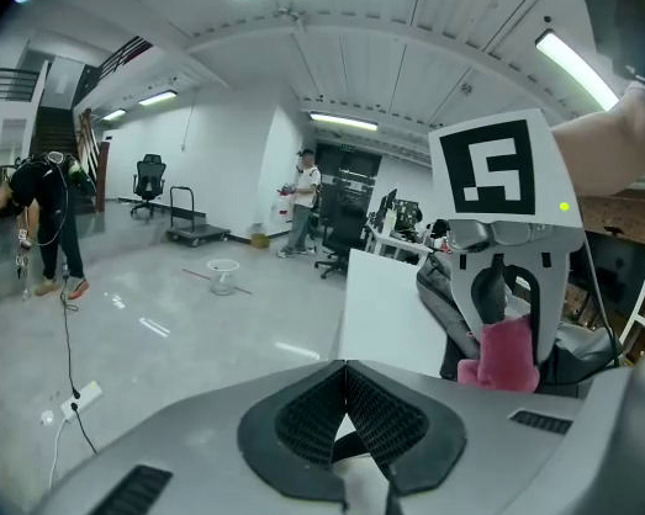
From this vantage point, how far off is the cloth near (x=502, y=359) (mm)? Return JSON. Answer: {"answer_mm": 86}
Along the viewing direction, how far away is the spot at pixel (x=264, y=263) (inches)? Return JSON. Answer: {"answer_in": 101.3}
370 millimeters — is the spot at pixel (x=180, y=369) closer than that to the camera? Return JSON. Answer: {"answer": false}
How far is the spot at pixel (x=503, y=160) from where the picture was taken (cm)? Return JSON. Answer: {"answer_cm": 6.5}
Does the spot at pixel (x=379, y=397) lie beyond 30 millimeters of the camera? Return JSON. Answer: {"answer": true}
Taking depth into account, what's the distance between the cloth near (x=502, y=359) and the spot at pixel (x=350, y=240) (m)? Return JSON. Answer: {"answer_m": 2.703}
